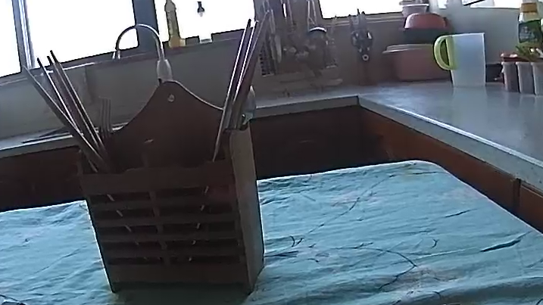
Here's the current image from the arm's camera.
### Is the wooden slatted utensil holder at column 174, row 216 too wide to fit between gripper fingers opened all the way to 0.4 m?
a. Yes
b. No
b

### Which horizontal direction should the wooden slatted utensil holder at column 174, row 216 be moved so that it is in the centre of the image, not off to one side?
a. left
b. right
b

